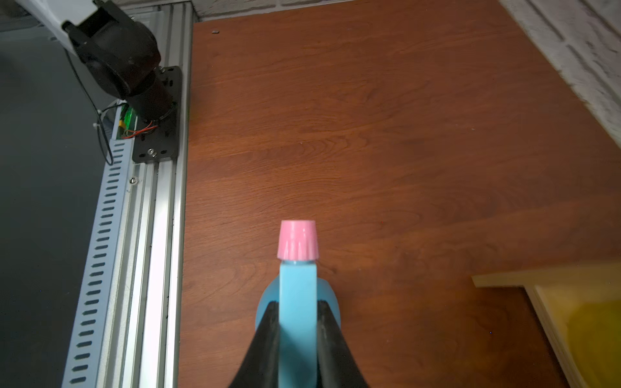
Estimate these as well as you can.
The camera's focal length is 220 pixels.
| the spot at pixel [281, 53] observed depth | 46.3 centimeters |
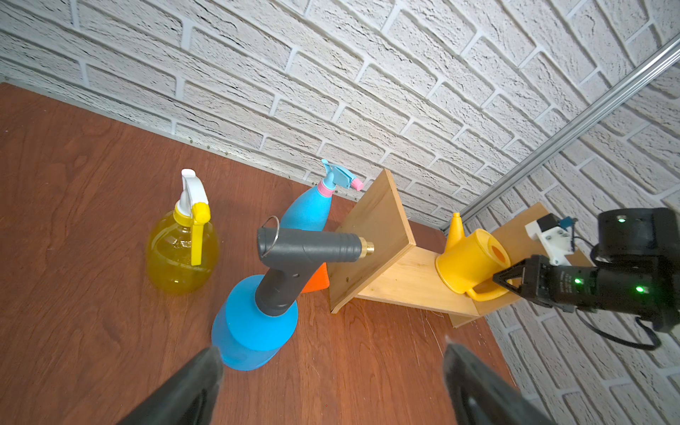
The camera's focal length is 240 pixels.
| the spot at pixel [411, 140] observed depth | 62.4 centimeters |
